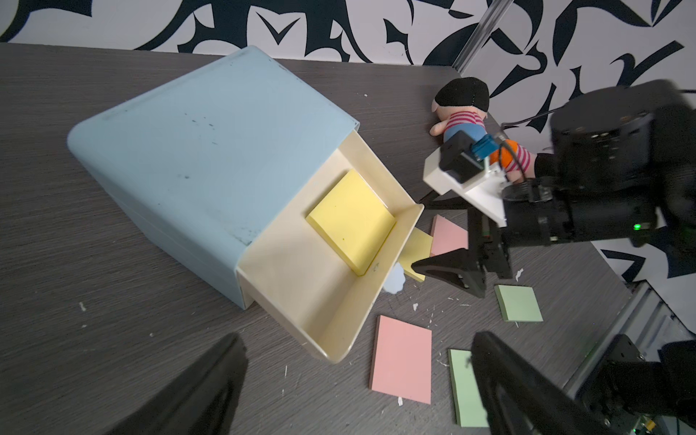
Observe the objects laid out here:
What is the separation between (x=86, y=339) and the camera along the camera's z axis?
0.23 meters

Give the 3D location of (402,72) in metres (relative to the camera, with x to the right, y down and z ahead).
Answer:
(0.132, -0.350, 0.665)

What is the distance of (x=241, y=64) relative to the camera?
220mm

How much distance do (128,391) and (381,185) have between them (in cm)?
29.8

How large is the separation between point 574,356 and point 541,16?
758 mm

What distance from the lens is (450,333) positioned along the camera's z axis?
0.35m

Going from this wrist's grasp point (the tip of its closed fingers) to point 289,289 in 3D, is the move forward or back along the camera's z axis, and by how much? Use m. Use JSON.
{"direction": "forward", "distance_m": 0.109}

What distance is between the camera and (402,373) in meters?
0.30

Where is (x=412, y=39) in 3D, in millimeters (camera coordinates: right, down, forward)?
(162, -443, 679)

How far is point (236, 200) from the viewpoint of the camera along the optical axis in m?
0.16

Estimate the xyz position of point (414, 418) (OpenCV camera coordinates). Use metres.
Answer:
(0.069, 0.229, 0.283)

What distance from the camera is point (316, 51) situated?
1.875 feet

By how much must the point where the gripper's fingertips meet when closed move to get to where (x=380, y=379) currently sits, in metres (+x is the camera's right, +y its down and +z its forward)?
(0.030, 0.136, 0.189)

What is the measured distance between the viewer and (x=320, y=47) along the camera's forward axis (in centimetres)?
56.9

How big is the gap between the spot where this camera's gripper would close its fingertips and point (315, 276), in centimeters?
12.9

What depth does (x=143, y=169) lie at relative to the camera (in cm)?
15.0

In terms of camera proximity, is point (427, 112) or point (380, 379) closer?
point (380, 379)

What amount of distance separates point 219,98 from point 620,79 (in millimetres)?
820

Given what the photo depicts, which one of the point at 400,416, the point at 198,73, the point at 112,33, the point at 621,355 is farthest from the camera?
the point at 621,355

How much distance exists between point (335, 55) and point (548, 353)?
27.79 inches

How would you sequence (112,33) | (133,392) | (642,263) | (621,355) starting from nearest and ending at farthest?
(133,392) → (112,33) → (621,355) → (642,263)

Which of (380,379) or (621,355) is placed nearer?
(380,379)

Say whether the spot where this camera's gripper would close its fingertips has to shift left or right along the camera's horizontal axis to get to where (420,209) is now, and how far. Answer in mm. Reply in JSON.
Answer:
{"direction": "right", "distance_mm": 70}

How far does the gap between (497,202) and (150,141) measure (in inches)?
11.43

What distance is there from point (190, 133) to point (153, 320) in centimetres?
19.5

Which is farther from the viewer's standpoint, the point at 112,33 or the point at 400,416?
the point at 112,33

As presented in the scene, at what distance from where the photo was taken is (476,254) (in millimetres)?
236
